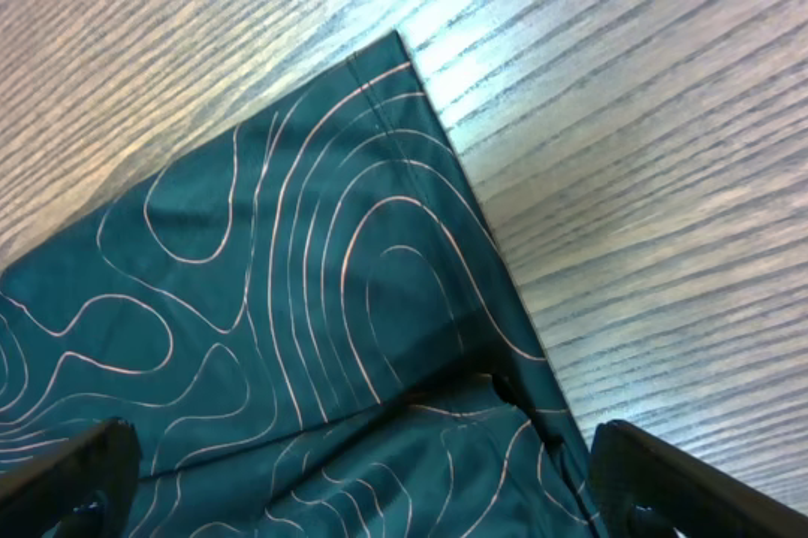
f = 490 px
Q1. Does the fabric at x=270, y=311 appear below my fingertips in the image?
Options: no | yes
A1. no

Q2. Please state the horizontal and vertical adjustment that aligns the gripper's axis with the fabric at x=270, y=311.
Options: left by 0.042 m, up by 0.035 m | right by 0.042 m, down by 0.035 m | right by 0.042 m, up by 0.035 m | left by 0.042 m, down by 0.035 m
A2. left by 0.042 m, down by 0.035 m

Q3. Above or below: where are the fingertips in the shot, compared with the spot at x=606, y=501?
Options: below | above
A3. above

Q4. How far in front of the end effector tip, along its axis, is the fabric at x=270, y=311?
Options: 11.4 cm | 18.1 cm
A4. 11.4 cm

